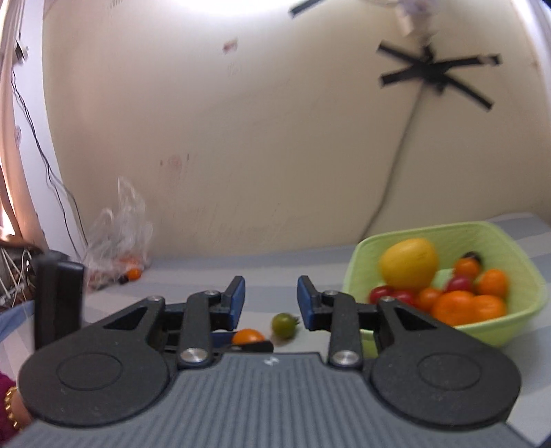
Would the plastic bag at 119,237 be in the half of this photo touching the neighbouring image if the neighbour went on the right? no
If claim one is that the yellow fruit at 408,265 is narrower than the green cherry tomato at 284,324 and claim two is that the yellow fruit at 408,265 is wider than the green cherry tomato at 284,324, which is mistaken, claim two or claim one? claim one
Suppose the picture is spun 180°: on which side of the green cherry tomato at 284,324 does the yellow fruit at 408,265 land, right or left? left
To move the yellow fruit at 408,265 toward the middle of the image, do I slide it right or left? left
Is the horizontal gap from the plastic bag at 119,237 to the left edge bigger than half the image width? no
